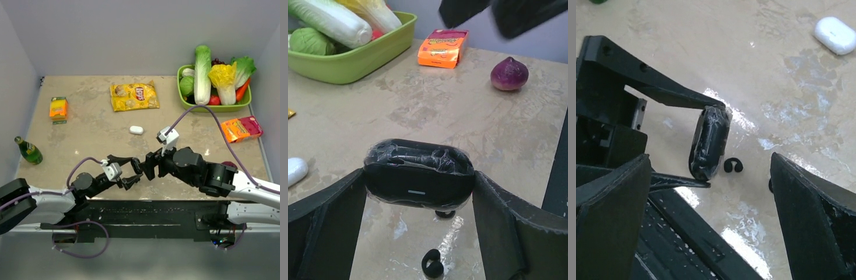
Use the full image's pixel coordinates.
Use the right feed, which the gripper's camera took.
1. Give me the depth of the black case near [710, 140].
The black case near [710, 140] has a depth from the camera of 0.212m.
